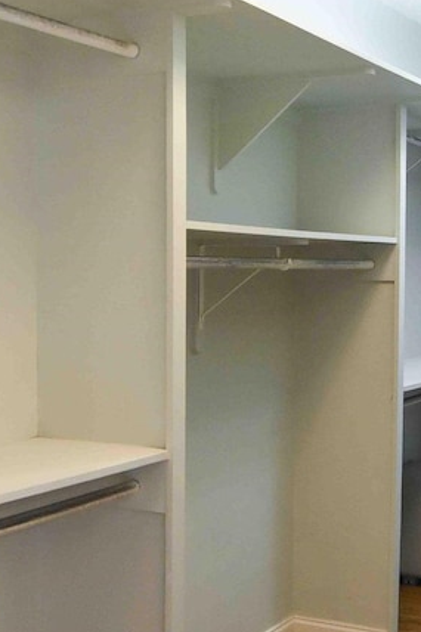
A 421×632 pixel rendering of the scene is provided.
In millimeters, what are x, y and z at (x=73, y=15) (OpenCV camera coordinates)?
(-331, -721, 2721)

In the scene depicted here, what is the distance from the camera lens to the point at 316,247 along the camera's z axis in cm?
433

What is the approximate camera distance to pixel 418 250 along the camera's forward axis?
589 centimetres

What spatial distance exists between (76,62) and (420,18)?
2.99 meters

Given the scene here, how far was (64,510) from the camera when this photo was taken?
2.51 meters

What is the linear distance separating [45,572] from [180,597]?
0.39m

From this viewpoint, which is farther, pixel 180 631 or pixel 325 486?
pixel 325 486

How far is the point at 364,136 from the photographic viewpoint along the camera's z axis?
14.0 feet

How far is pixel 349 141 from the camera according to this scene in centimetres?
428

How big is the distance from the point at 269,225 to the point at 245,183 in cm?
27

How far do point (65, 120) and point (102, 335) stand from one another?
1.81 ft

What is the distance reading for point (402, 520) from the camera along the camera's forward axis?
17.7ft

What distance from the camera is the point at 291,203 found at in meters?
4.37

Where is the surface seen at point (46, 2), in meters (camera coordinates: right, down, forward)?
(-0.38, -0.72, 2.61)

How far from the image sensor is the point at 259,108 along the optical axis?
3.58 m

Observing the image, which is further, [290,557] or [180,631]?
[290,557]

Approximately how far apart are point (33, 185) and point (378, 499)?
81.2 inches

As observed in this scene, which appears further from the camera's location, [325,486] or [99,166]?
[325,486]

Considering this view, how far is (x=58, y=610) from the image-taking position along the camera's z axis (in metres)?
2.89

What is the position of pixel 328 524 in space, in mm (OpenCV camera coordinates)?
(455, 809, 4381)

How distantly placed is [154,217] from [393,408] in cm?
185
